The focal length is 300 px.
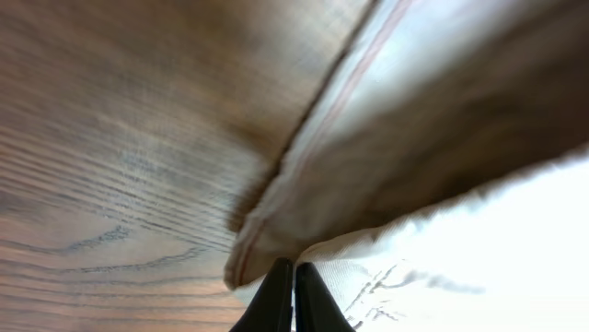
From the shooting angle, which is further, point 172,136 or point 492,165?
point 492,165

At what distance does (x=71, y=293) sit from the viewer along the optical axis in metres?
0.129

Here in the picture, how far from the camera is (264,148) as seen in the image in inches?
4.40

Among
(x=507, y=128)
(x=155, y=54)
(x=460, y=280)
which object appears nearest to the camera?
(x=155, y=54)

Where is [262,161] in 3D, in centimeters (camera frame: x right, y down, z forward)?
(-1.3, -0.2, 11.4)

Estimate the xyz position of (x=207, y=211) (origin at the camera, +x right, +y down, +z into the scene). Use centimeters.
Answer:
(-3.6, 1.8, 12.1)

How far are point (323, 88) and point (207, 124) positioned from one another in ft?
0.138

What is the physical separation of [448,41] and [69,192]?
0.145 meters

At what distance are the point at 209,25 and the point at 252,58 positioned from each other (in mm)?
16

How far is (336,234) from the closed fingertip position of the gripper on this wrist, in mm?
43

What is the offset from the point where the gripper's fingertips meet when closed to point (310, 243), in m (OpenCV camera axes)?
(0.008, 0.001, 0.038)

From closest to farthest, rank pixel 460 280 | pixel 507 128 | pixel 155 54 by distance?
pixel 155 54 → pixel 507 128 → pixel 460 280

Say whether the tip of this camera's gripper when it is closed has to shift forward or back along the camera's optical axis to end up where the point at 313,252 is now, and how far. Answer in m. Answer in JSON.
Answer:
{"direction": "forward", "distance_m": 0.038}

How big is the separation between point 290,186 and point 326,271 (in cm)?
4.7

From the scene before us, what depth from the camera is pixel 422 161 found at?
123 millimetres

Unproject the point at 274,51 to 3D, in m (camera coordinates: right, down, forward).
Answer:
(-0.007, -0.037, 0.096)

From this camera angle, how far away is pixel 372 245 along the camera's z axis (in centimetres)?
13.2

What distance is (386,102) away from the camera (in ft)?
0.358

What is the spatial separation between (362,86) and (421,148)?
0.123 ft

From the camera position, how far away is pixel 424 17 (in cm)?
9.7

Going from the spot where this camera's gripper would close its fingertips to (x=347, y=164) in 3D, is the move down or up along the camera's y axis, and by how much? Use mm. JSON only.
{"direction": "up", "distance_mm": 35}

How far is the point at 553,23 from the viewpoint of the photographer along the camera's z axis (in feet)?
0.339

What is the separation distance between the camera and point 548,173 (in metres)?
0.127

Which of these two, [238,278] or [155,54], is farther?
[238,278]

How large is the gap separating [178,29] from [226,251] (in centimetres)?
8.9

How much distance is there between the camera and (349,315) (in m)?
0.158

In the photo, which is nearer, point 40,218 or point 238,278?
point 40,218
